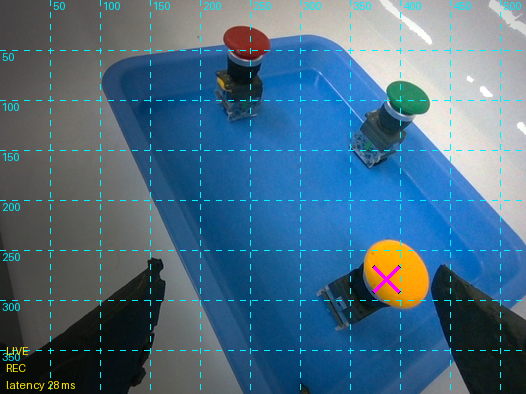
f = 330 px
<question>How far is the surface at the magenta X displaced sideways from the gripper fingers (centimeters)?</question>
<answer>5.2 cm right</answer>
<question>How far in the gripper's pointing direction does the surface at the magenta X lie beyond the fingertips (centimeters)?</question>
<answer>approx. 5.2 cm</answer>
